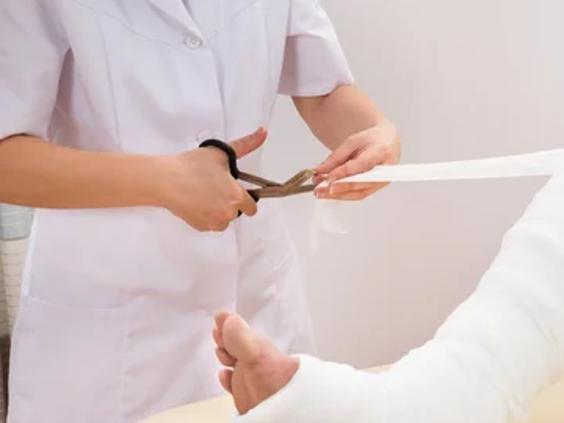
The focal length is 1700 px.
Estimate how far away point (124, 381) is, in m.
1.958
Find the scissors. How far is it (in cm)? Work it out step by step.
Position in the image: (262, 182)
Endpoints: (199, 146), (310, 191)
Size in pixels = sqrt((310 - 199)^2 + (191 - 146)^2) = 120 px
Physical size ≈ 13.0 cm
Distance from the camera = focal length * physical size / size in pixels = 1700 * 13.0 / 120 = 184.2 cm
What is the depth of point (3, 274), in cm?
229.5
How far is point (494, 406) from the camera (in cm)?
153.4
